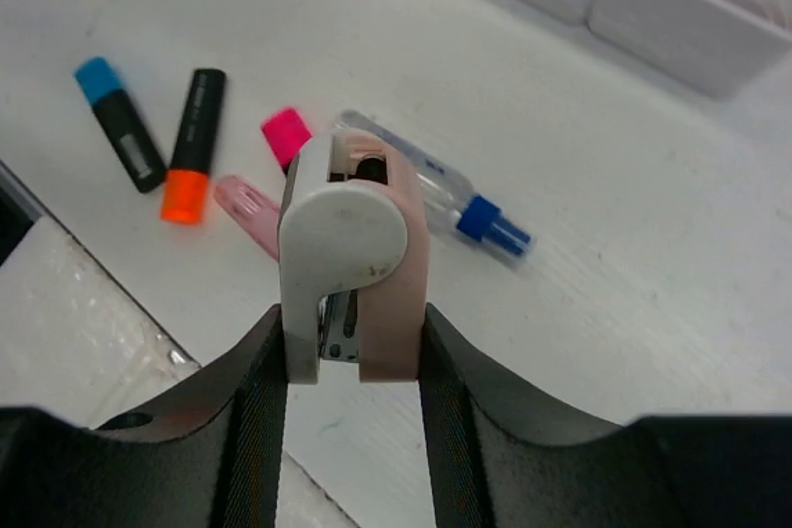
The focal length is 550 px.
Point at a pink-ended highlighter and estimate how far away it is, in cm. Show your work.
Position in the image: (283, 137)
Edges: (270, 147), (308, 126)
Span in the image = √((308 − 270)² + (147 − 126)²) = 43 px
Real span ≈ 2.6 cm
Distance from the camera = focal length × real span / span in the image = 550 × 2.6 / 43 = 33.3 cm
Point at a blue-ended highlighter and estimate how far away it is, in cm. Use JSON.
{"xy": [118, 124], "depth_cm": 36.4}
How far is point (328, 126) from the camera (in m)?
0.346
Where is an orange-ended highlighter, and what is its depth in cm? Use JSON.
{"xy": [193, 147], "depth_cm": 34.7}
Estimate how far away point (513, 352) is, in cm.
29.7
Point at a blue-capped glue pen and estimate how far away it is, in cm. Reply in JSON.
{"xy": [453, 201], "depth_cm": 29.5}
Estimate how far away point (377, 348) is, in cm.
12.9
